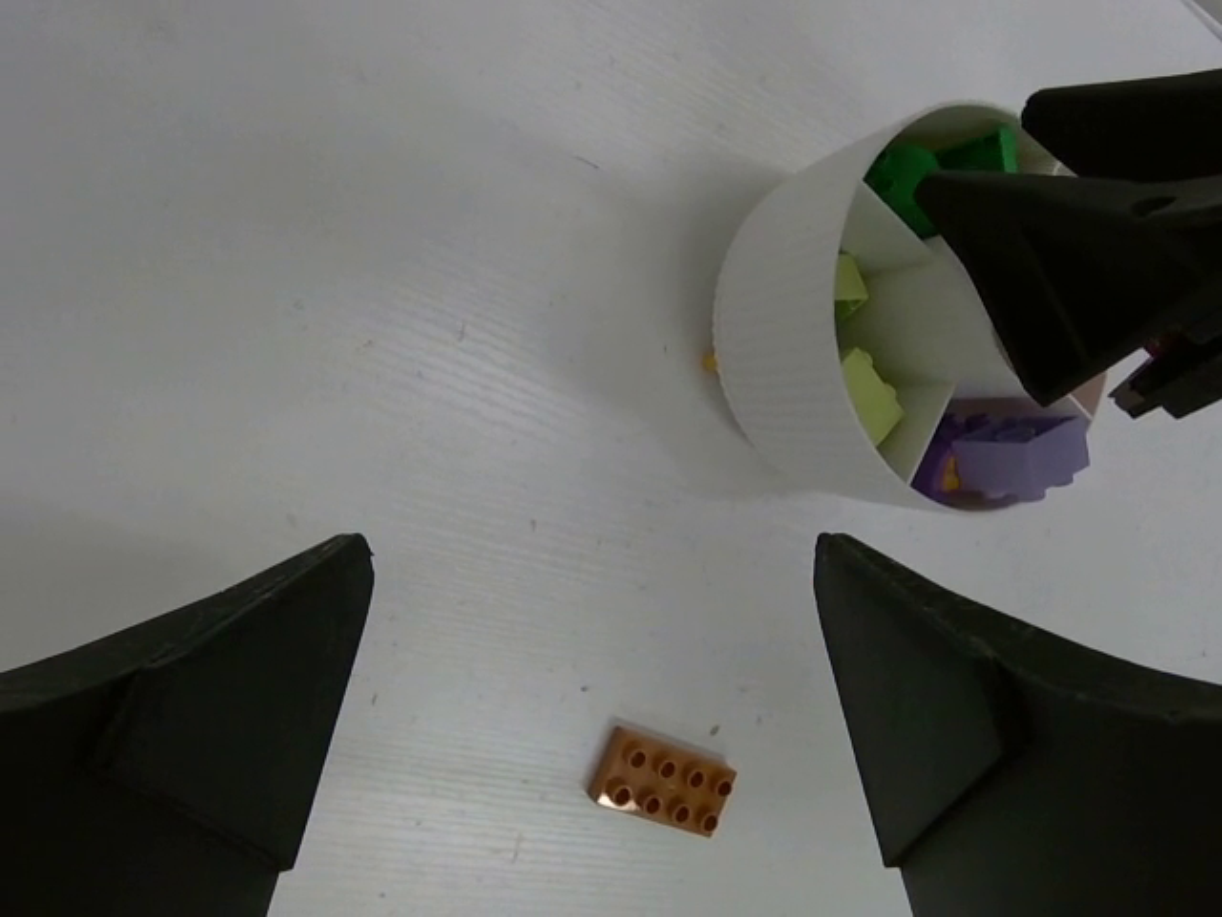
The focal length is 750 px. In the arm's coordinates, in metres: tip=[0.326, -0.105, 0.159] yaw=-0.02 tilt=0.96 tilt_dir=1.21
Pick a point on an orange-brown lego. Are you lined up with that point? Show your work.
Orange-brown lego: pixel (646, 778)
Spot straight below the gripper: (433, 511)
Offset right in the picture ≈ 0.089 m
Offset up in the picture ≈ -0.119 m
Picture right, in the arm's axes = (cos(yaw), sin(yaw)) = (cos(-0.02), sin(-0.02)) = (1.000, -0.020)
Picture up, in the arm's axes = (-sin(yaw), cos(yaw)) = (0.020, 1.000)
Move = offset right × picture right + offset up × picture up = 0.089 × (1.000, -0.020) + (-0.119) × (0.020, 1.000) = (0.087, -0.121) m
New position = tip + move = (0.326, -0.105) + (0.087, -0.121) = (0.413, -0.226) m
Length of the move = √(0.087² + (-0.121)²) = 0.149 m
Lined up (within 0.02 m)? 0.149 ≥ 0.02, so no
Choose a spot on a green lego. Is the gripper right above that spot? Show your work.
Green lego: pixel (995, 151)
Spot straight below the gripper: (433, 511)
Offset right in the picture ≈ 0.189 m
Offset up in the picture ≈ 0.133 m
Picture right, in the arm's axes = (cos(yaw), sin(yaw)) = (cos(-0.02), sin(-0.02)) = (1.000, -0.020)
Picture up, in the arm's axes = (-sin(yaw), cos(yaw)) = (0.020, 1.000)
Move = offset right × picture right + offset up × picture up = 0.189 × (1.000, -0.020) + 0.133 × (0.020, 1.000) = (0.192, 0.129) m
New position = tip + move = (0.326, -0.105) + (0.192, 0.129) = (0.518, 0.024) m
Length of the move = √(0.192² + 0.129²) = 0.231 m
Lined up (within 0.02 m)? 0.231 ≥ 0.02, so no
